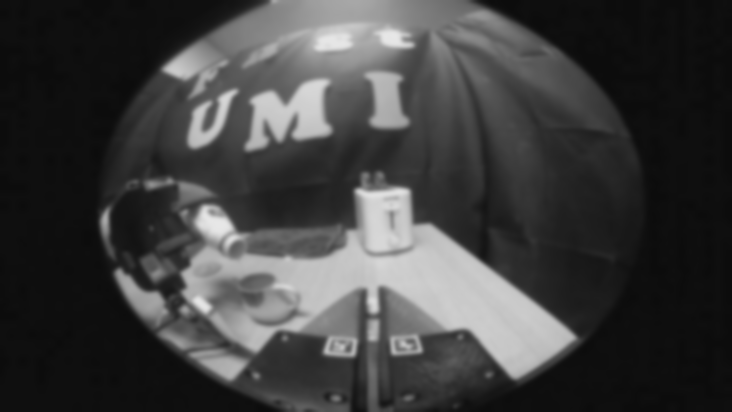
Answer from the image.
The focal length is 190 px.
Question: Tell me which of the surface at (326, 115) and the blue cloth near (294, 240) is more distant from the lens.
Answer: the surface at (326, 115)

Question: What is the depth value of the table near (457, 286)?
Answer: ~10.0in

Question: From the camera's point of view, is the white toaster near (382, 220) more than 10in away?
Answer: yep

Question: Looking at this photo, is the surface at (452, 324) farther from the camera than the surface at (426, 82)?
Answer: nope

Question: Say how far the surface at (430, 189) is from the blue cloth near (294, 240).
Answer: ~21.0in

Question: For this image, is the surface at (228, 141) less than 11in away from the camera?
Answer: nope

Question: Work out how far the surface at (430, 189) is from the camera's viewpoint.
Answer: ~27.0in

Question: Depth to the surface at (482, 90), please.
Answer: ~17.2in

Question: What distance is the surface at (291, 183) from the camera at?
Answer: ~25.1in

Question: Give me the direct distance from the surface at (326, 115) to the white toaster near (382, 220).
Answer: ~19.6in

